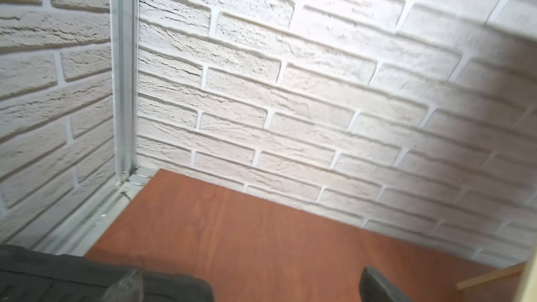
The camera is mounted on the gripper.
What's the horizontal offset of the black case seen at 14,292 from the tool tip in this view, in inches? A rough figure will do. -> Left: 9 in
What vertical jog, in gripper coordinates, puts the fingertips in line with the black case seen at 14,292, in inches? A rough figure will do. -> Down: 5 in
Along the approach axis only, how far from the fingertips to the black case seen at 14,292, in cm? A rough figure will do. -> 7 cm
